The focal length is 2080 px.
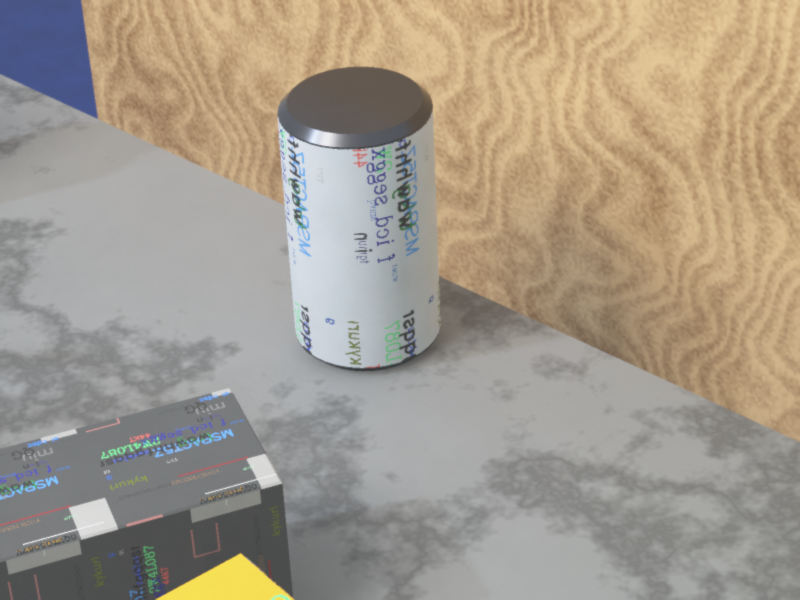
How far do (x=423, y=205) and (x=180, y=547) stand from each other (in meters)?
0.210

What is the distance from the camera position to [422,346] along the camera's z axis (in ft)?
3.040

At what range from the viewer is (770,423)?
3.237 ft

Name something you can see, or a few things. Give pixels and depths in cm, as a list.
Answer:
- can (361, 216): 87.4 cm

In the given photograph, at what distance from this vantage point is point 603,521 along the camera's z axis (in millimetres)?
837

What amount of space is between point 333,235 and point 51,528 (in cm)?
20.6

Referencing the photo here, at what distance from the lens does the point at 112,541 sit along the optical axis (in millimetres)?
736

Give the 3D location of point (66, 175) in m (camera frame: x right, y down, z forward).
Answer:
(-0.172, -0.064, 1.074)

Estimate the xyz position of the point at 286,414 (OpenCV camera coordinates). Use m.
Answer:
(-0.049, 0.050, 0.902)

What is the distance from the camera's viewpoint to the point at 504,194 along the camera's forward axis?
1.040 m

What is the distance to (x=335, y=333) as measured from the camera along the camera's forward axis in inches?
35.91

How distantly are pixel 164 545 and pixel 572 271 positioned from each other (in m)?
0.348

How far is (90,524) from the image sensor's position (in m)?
0.736

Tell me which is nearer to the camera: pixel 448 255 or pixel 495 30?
pixel 495 30

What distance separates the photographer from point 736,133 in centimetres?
91.8

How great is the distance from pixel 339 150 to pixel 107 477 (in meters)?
0.180

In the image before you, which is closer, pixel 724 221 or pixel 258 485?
pixel 258 485

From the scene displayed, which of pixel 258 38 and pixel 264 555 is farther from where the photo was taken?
pixel 258 38
